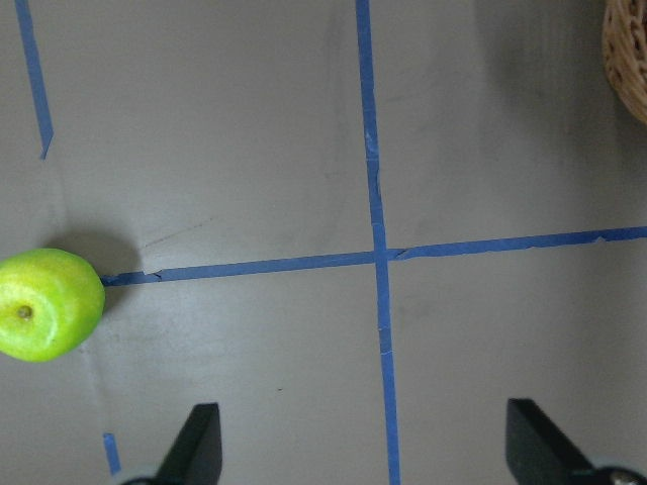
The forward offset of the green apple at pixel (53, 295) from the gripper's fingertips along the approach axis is 6 inches.
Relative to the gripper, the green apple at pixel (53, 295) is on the left.
